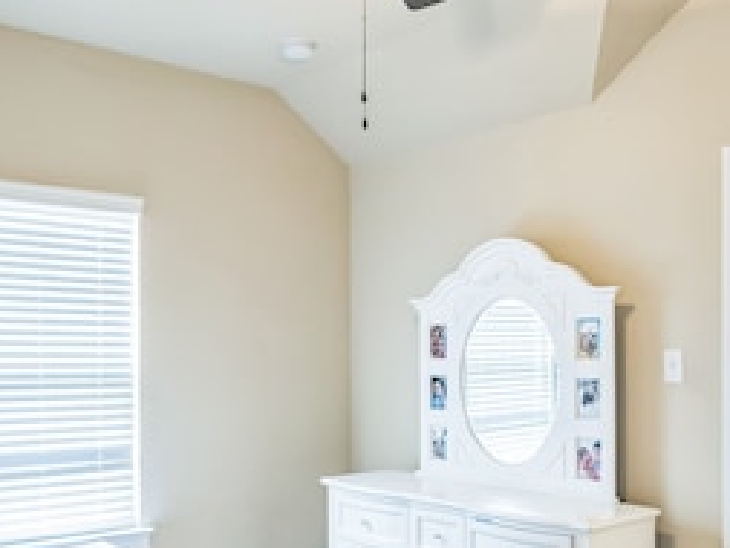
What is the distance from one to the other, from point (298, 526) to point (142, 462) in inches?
36.7

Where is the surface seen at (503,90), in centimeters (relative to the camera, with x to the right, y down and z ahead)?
(57, -74, 385)

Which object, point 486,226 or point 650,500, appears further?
point 486,226

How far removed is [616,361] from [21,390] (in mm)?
2397

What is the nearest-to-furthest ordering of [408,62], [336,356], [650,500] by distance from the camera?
[650,500]
[408,62]
[336,356]

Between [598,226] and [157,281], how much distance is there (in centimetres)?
194

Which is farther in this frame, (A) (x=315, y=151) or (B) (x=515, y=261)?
(A) (x=315, y=151)

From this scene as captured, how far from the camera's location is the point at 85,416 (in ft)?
12.8

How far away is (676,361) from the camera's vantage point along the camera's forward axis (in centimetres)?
332

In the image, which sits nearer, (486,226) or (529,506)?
(529,506)

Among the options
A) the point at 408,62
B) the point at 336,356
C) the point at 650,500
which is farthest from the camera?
the point at 336,356

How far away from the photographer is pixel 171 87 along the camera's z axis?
4.27 metres

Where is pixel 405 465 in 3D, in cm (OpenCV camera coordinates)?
(20, 95, 443)

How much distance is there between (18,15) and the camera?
3.67 metres

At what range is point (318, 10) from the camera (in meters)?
3.63

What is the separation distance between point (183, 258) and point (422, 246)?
3.71 feet

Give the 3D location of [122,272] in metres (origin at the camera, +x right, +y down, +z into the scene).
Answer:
(-1.08, 0.00, 4.07)

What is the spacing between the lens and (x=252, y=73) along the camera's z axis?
4.38 m

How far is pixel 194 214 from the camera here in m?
4.31

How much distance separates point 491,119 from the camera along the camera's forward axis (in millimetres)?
4033

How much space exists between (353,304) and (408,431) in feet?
2.53

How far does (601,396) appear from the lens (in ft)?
11.4

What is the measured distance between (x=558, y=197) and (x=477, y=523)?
137cm
